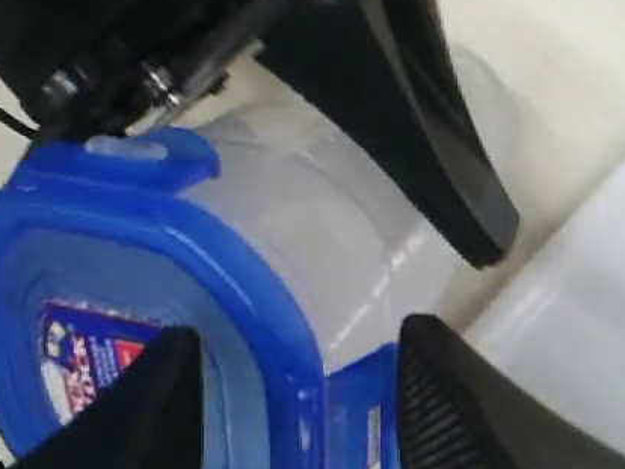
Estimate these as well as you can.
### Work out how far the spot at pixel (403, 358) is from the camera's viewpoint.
11.3 cm

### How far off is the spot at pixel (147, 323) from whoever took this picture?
14.0 cm

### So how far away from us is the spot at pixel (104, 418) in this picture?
8.5 cm

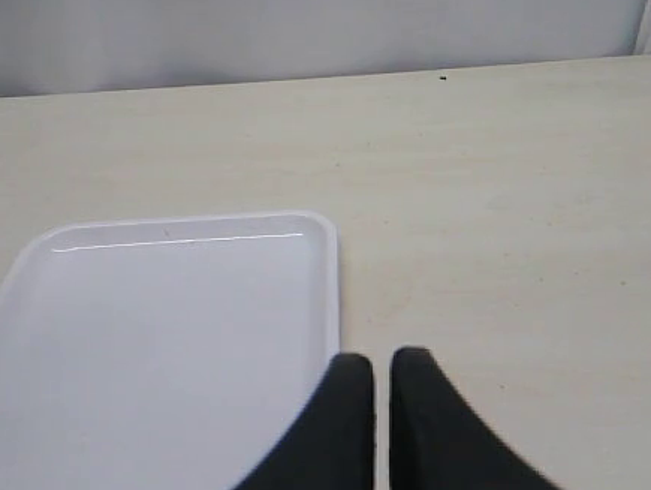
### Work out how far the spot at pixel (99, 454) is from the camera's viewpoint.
34.6 cm

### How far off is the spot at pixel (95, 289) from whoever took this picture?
44.8 cm

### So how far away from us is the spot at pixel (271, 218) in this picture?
47.7 cm

